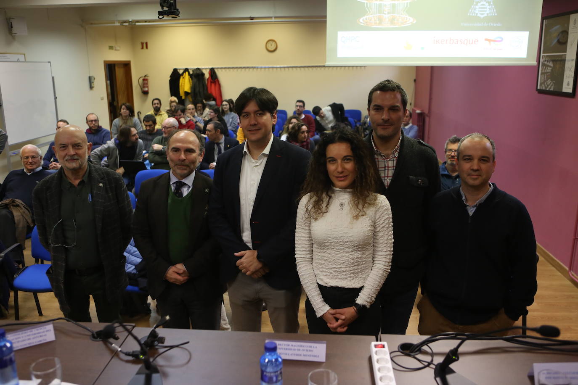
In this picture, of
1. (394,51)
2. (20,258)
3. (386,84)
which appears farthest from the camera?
(394,51)

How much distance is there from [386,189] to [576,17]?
3128 mm

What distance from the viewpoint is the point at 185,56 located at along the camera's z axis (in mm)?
11195

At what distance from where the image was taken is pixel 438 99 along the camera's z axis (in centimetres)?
888

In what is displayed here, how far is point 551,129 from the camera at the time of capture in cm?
433

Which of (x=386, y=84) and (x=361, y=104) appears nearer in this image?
(x=386, y=84)

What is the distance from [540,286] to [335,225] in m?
3.03

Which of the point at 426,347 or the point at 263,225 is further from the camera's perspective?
the point at 263,225

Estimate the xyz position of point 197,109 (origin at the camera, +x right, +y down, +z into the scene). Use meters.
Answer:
(-1.99, -1.79, 9.81)

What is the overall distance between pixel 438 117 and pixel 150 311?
23.4 ft

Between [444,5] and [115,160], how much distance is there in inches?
152

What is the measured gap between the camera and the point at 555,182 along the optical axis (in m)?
4.27

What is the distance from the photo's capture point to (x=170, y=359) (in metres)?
1.48

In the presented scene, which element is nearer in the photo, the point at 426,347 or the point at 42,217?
the point at 426,347

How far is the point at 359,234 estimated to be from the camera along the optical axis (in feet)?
5.83

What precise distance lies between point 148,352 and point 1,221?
319cm

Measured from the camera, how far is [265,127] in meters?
2.09

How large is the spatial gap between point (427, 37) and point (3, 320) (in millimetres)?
4298

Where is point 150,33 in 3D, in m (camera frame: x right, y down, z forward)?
(-3.40, -3.91, 11.12)

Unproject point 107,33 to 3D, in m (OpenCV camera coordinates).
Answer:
(-4.00, -3.50, 9.98)

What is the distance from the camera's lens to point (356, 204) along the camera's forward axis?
1795 millimetres

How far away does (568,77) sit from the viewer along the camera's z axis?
3994mm

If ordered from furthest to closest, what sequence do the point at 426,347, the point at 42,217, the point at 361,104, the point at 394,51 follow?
the point at 361,104 → the point at 394,51 → the point at 42,217 → the point at 426,347
